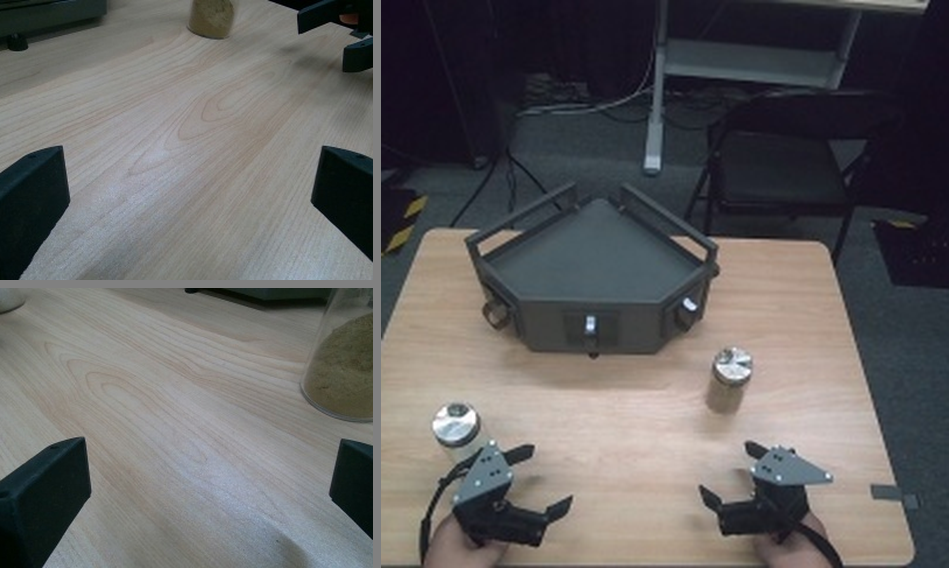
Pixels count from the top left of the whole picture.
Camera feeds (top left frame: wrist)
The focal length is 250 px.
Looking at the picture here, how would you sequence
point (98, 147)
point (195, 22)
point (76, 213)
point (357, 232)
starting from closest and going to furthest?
point (357, 232)
point (76, 213)
point (98, 147)
point (195, 22)

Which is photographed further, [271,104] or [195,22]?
[195,22]

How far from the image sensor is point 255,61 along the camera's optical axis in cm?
41.2

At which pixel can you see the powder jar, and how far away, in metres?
[212,18], 0.430 metres

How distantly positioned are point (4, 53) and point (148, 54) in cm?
18.6

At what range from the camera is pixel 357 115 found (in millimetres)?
349

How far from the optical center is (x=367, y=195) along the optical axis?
0.079 metres

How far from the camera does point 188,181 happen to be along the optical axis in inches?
8.60

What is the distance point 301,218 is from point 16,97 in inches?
11.47

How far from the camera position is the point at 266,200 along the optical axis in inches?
8.70

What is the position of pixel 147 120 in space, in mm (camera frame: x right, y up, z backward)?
(-41, 20, -263)

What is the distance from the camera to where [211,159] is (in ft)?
0.795

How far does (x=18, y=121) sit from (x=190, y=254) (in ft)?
0.638

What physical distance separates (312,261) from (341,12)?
38.3 cm

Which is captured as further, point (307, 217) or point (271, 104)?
point (271, 104)

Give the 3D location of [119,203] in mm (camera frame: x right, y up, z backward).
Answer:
(-51, -48, -189)

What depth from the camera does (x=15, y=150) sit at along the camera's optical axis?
202 mm

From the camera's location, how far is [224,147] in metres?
0.258
